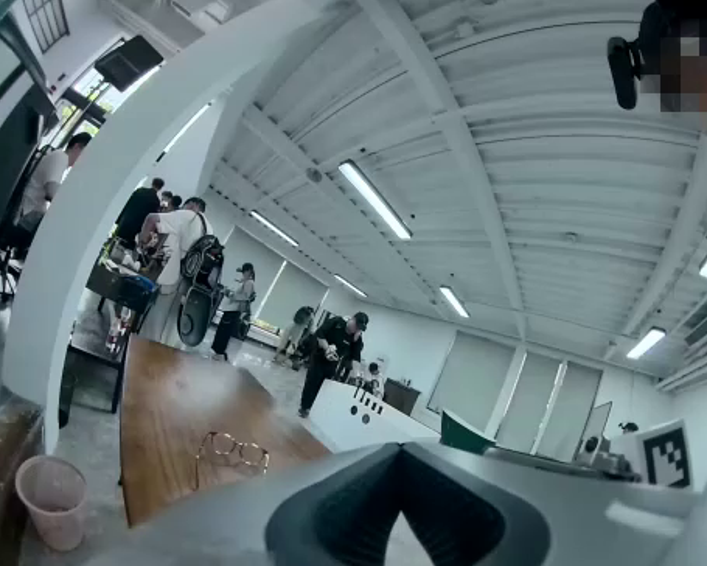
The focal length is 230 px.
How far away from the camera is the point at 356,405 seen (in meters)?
2.366

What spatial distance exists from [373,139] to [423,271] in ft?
8.754

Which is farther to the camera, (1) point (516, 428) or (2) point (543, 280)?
(1) point (516, 428)

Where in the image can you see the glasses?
(233, 454)

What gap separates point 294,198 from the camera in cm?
405.0

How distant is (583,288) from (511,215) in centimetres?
146.7

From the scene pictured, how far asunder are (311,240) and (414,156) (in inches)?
126.87

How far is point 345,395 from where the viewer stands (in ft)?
8.282

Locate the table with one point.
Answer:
(174, 419)

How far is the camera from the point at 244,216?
204.36 inches

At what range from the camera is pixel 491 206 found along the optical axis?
198.7cm

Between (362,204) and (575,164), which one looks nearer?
(575,164)

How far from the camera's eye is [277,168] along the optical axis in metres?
3.439

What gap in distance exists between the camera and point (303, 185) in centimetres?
354.9

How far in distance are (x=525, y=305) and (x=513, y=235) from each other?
172.7 centimetres

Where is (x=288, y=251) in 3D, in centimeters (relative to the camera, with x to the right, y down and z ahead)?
(-140.9, -69.9, 512.0)

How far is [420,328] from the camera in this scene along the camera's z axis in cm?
474.1

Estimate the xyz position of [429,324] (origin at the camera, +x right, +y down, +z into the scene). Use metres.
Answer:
(1.596, 0.852, 4.683)

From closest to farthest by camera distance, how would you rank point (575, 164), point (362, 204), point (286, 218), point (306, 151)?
point (575, 164), point (306, 151), point (362, 204), point (286, 218)
